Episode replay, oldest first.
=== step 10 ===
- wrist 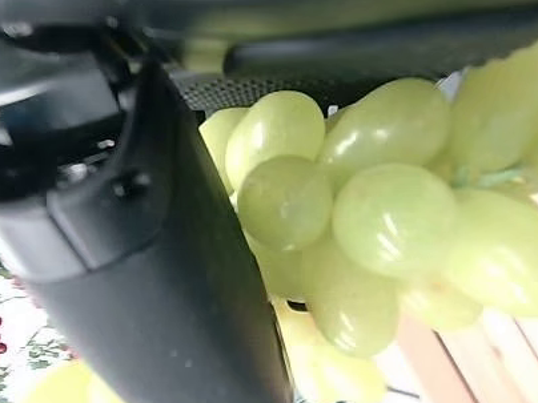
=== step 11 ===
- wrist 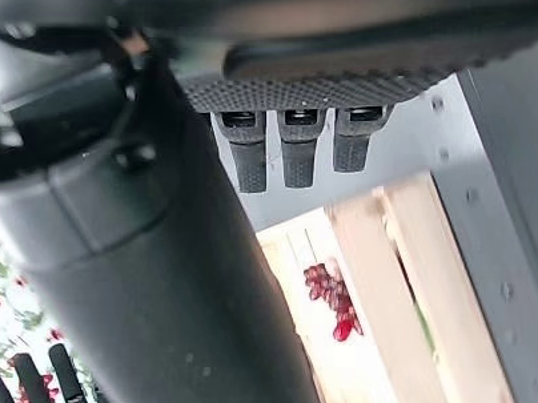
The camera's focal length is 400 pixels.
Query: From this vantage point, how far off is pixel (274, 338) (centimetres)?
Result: It's 8.4 cm away.
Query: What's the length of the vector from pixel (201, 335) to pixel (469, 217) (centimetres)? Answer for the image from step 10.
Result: About 6.5 cm.
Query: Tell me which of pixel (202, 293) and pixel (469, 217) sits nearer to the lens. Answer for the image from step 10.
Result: Closer: pixel (202, 293)
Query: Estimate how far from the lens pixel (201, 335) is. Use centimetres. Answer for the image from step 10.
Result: 7.3 cm.
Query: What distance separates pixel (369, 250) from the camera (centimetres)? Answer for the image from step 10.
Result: 8.8 cm, roughly.
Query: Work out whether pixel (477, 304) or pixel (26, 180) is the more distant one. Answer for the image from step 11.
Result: The more distant is pixel (477, 304).
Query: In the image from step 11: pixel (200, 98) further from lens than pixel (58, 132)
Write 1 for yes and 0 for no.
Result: 1
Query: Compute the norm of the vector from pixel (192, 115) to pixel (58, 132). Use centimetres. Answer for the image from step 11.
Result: Roughly 2.0 cm.
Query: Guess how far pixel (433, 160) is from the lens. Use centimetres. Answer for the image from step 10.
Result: About 11.0 cm.
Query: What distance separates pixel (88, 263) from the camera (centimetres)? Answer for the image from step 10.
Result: Approximately 5.9 cm.
